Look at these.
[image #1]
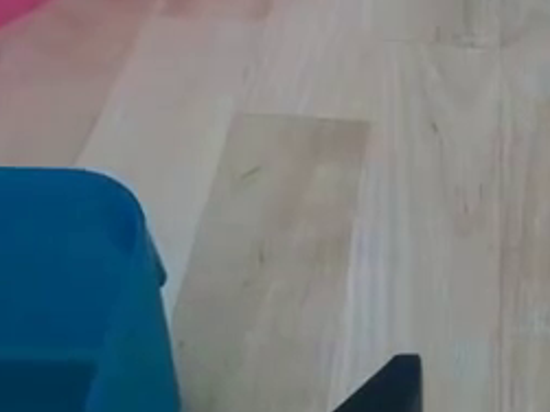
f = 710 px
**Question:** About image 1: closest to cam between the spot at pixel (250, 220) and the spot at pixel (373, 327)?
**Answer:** the spot at pixel (373, 327)

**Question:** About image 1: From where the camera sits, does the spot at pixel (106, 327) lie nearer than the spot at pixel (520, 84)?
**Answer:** yes

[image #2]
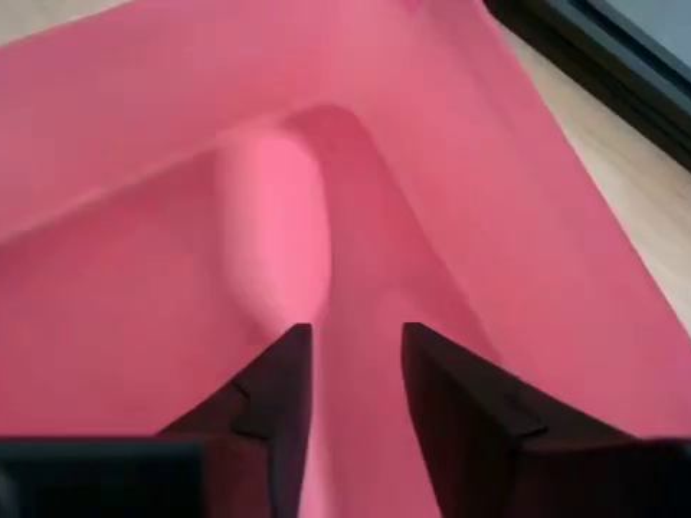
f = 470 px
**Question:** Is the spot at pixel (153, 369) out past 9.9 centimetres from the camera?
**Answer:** yes

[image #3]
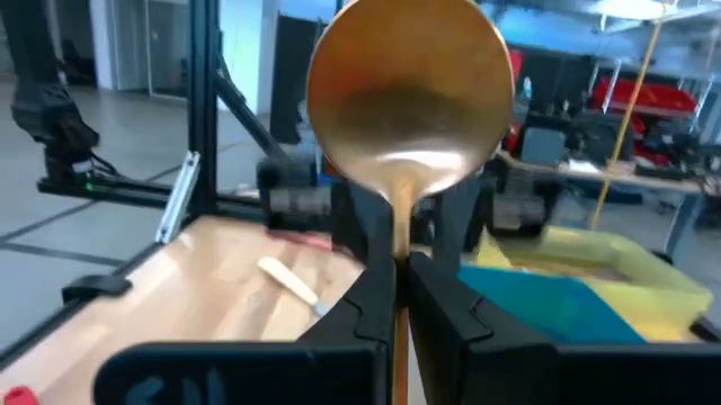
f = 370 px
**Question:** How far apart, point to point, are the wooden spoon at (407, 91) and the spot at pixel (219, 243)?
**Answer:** roughly 48 centimetres

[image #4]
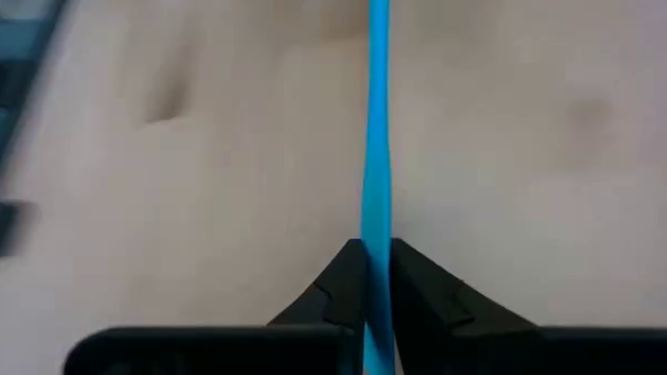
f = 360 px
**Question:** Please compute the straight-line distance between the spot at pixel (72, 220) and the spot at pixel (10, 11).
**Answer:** roughly 17 centimetres

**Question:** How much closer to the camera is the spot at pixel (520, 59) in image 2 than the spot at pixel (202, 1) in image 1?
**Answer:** 11 centimetres

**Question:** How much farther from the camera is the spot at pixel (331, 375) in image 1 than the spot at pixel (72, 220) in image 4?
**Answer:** 4 centimetres

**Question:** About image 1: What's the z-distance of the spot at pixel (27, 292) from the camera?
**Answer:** roughly 19 centimetres

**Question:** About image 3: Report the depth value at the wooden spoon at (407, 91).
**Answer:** roughly 11 centimetres

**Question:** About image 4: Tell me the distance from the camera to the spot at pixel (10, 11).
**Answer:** roughly 23 centimetres

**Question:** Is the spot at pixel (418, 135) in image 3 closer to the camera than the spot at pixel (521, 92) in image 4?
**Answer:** yes

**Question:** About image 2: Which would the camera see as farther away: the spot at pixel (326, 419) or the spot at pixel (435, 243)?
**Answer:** the spot at pixel (435, 243)

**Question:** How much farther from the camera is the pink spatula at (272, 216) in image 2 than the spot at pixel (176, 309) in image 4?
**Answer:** 3 centimetres

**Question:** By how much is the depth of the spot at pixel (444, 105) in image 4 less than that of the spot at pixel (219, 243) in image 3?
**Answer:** 38 centimetres

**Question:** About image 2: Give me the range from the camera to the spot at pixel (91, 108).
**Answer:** roughly 15 centimetres

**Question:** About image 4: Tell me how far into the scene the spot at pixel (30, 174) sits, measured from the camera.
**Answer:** roughly 17 centimetres

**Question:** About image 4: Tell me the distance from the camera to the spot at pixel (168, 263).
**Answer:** roughly 14 centimetres

